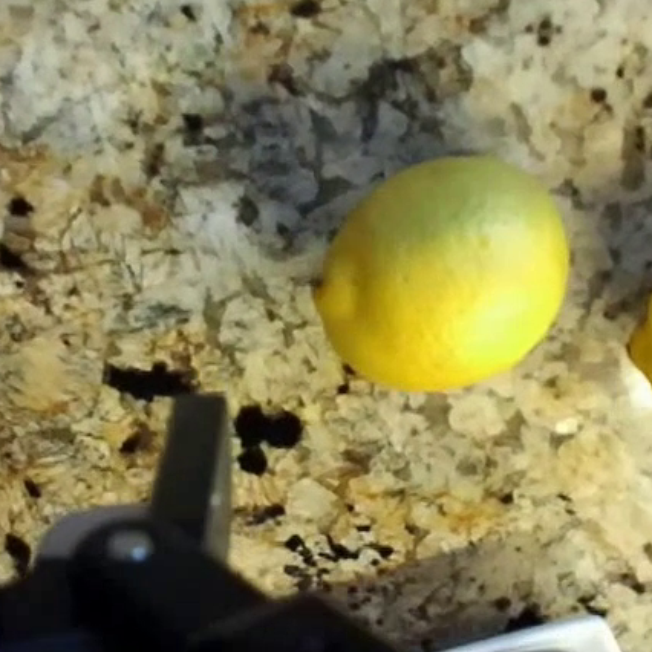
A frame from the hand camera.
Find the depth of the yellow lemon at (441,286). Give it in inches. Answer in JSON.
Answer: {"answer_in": 10.9}
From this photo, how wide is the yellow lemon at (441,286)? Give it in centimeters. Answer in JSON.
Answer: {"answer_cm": 6.7}
